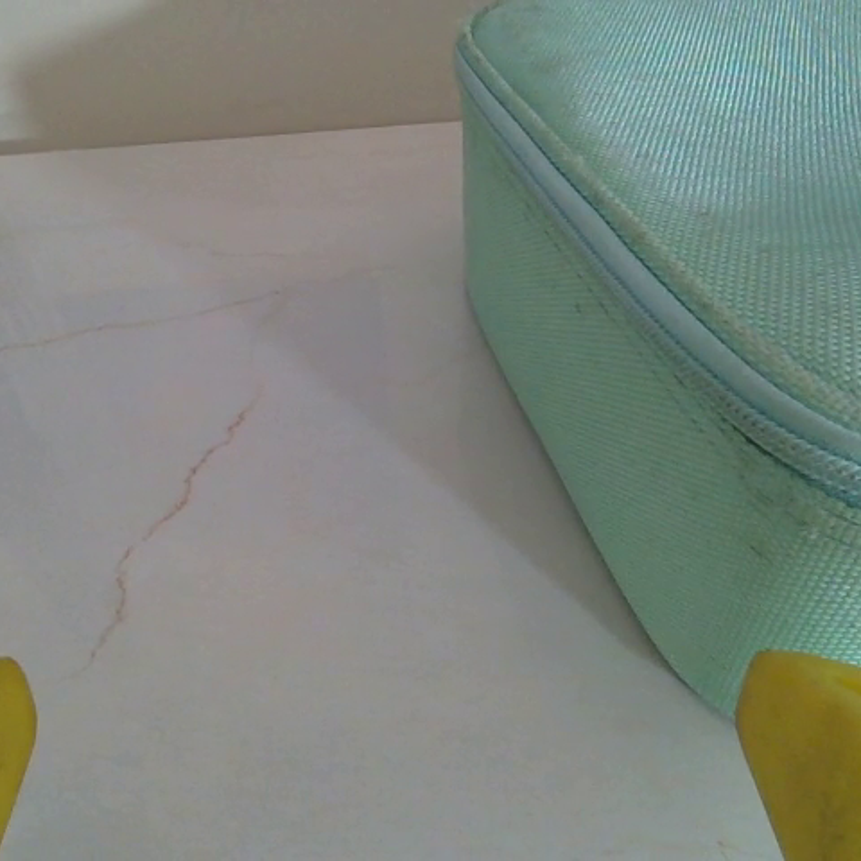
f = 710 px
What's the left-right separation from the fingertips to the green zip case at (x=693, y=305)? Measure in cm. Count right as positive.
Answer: 5.3
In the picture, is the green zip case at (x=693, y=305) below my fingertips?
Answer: no
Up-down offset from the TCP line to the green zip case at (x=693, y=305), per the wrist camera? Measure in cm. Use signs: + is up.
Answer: 3.7
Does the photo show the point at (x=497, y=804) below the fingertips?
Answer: yes
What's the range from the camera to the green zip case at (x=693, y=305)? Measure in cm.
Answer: 12.1
